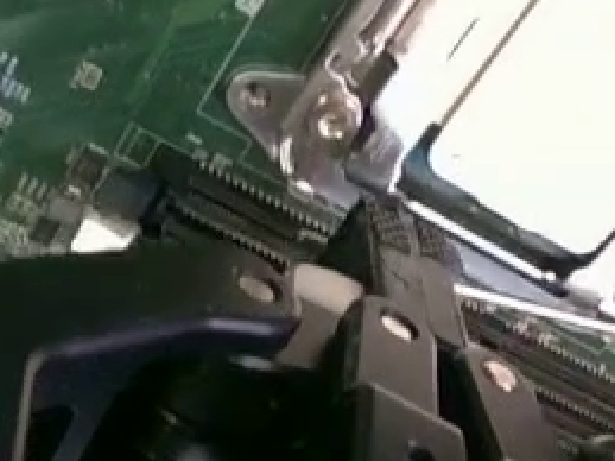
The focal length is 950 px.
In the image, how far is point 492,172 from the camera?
0.162 m

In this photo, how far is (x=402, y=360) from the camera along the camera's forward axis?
110 mm

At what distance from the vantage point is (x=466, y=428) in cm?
11.1

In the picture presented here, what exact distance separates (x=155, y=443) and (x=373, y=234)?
0.054 m

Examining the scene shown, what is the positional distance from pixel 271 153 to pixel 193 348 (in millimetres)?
72

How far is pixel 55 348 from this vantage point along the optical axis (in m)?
0.085

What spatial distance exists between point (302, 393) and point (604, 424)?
0.377 ft

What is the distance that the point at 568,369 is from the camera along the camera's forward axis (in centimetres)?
19.1

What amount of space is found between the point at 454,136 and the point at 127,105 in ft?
0.182

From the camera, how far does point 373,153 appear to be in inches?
6.35

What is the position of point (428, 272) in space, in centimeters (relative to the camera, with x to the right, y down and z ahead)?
(1.8, 0.6, 14.2)

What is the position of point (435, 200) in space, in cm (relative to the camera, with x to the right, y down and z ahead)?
(2.3, -0.5, 16.9)

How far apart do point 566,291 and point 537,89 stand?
45 millimetres

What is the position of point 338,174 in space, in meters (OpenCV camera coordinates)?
(0.005, -0.009, 0.166)

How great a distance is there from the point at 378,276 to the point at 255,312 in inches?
1.24

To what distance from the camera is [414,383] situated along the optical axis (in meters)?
0.107

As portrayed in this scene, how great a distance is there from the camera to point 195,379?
0.339 feet

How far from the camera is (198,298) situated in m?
0.102
